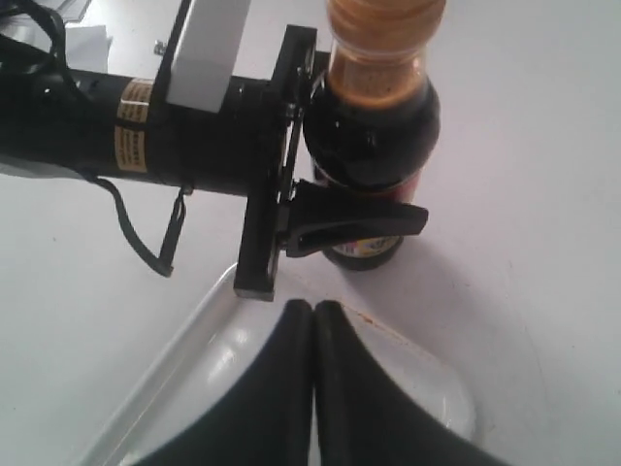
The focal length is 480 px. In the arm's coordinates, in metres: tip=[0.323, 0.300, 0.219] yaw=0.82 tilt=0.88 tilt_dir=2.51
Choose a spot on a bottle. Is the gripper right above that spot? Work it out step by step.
Bottle: pixel (374, 146)
Where the gripper would land: (347, 430)
Offset right in the picture ≈ 0.022 m
Offset up in the picture ≈ 0.096 m
Picture right, in the arm's axes = (cos(yaw), sin(yaw)) = (cos(0.82), sin(0.82)) = (0.682, 0.731)
Picture up, in the arm's axes = (-sin(yaw), cos(yaw)) = (-0.731, 0.682)
Move = offset right · picture right + offset up · picture up = 0.022 · (0.682, 0.731) + 0.096 · (-0.731, 0.682) = (-0.055, 0.082) m
Goal = tip + move = (0.323, 0.300) + (-0.055, 0.082) = (0.268, 0.382) m
Distance to move = √((-0.055)² + 0.082²) = 0.099 m
Lined up (within 0.02 m)? 0.099 ≥ 0.02, so no
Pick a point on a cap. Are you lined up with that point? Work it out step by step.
Cap: pixel (383, 19)
Where the gripper would land: (347, 430)
Offset right in the picture ≈ 0.025 m
Offset up in the picture ≈ 0.099 m
Picture right, in the arm's axes = (cos(yaw), sin(yaw)) = (cos(0.82), sin(0.82)) = (0.682, 0.731)
Picture up, in the arm's axes = (-sin(yaw), cos(yaw)) = (-0.731, 0.682)
Move = offset right · picture right + offset up · picture up = 0.025 · (0.682, 0.731) + 0.099 · (-0.731, 0.682) = (-0.055, 0.086) m
Goal = tip + move = (0.323, 0.300) + (-0.055, 0.086) = (0.268, 0.386) m
Distance to move = √((-0.055)² + 0.086²) = 0.102 m
Lined up (within 0.02 m)? 0.102 ≥ 0.02, so no
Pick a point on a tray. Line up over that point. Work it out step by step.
Tray: pixel (195, 360)
Where the gripper would land: (347, 430)
Offset right in the picture ≈ -0.103 m
Offset up in the picture ≈ 0.043 m
Picture right, in the arm's axes = (cos(yaw), sin(yaw)) = (cos(0.82), sin(0.82)) = (0.682, 0.731)
Picture up, in the arm's axes = (-sin(yaw), cos(yaw)) = (-0.731, 0.682)
Move = offset right · picture right + offset up · picture up = -0.103 · (0.682, 0.731) + 0.043 · (-0.731, 0.682) = (-0.102, -0.046) m
Goal = tip + move = (0.323, 0.300) + (-0.102, -0.046) = (0.221, 0.254) m
Distance to move = √((-0.102)² + (-0.046)²) = 0.112 m
Lined up to begin with (within 0.02 m)? 0.112 ≥ 0.02, so no
